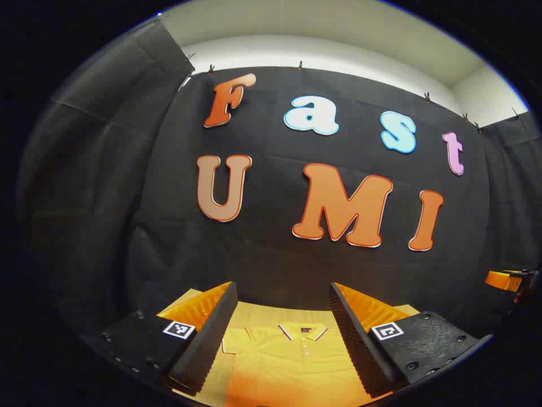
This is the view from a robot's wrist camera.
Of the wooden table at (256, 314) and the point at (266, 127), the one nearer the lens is the wooden table at (256, 314).
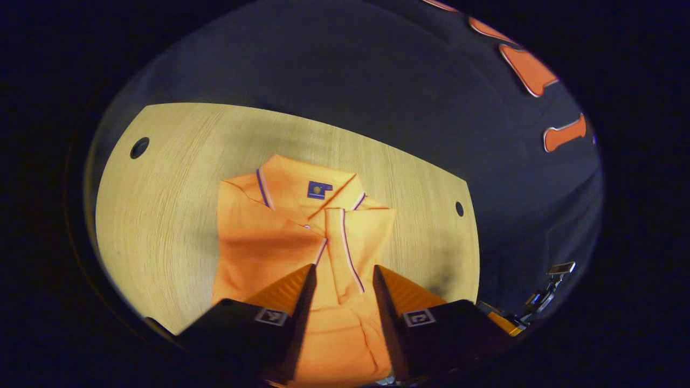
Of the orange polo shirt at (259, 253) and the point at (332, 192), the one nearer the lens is the orange polo shirt at (259, 253).
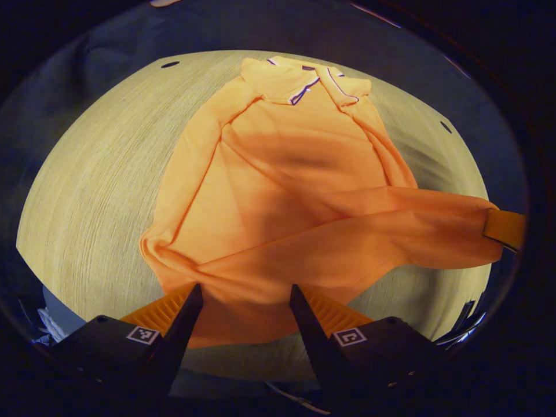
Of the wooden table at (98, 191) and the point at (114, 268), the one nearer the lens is the point at (114, 268).
